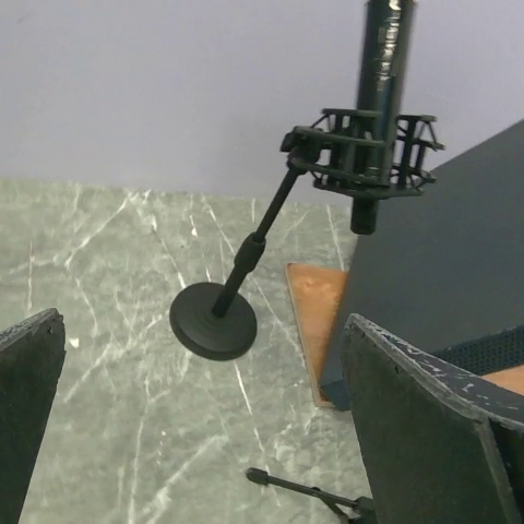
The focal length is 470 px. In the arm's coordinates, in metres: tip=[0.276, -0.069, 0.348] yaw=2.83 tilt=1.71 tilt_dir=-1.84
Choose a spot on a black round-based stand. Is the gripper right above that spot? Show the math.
Black round-based stand: at (217, 337)
Where the gripper would land: below the image
Offset right in the image: about 0.099 m
Offset up in the image: about 0.251 m
Image right, in the arm's axes = (cos(yaw), sin(yaw)) = (cos(2.83), sin(2.83)) = (-0.952, 0.307)
Image up, in the arm's axes = (-sin(yaw), cos(yaw)) = (-0.307, -0.952)
Move = offset right * image right + offset up * image up = 0.099 * (-0.952, 0.307) + 0.251 * (-0.307, -0.952) = (-0.171, -0.209) m
New position = tip + move = (0.276, -0.069) + (-0.171, -0.209) = (0.105, -0.278) m
Distance to move = sqrt((-0.171)^2 + (-0.209)^2) = 0.270 m
Lined up (within 0.02 m)? 0.270 >= 0.02, so no
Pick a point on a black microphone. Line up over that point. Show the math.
Black microphone: at (384, 37)
Where the gripper would land: below the image
Offset right in the image: about 0.110 m
Offset up in the image: about 0.250 m
Image right, in the arm's axes = (cos(yaw), sin(yaw)) = (cos(2.83), sin(2.83)) = (-0.952, 0.307)
Image up, in the arm's axes = (-sin(yaw), cos(yaw)) = (-0.307, -0.952)
Move = offset right * image right + offset up * image up = 0.110 * (-0.952, 0.307) + 0.250 * (-0.307, -0.952) = (-0.181, -0.204) m
New position = tip + move = (0.276, -0.069) + (-0.181, -0.204) = (0.095, -0.273) m
Distance to move = sqrt((-0.181)^2 + (-0.204)^2) = 0.273 m
Already lined up (within 0.02 m)? 0.273 >= 0.02, so no
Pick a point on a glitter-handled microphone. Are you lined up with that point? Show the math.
Glitter-handled microphone: at (366, 144)
Where the gripper would land: below the image
Offset right in the image: about 0.112 m
Offset up in the image: about 0.195 m
Image right, in the arm's axes = (cos(yaw), sin(yaw)) = (cos(2.83), sin(2.83)) = (-0.952, 0.307)
Image up, in the arm's axes = (-sin(yaw), cos(yaw)) = (-0.307, -0.952)
Move = offset right * image right + offset up * image up = 0.112 * (-0.952, 0.307) + 0.195 * (-0.307, -0.952) = (-0.166, -0.151) m
New position = tip + move = (0.276, -0.069) + (-0.166, -0.151) = (0.110, -0.220) m
Distance to move = sqrt((-0.166)^2 + (-0.151)^2) = 0.224 m
Lined up (within 0.02 m)? 0.224 >= 0.02, so no
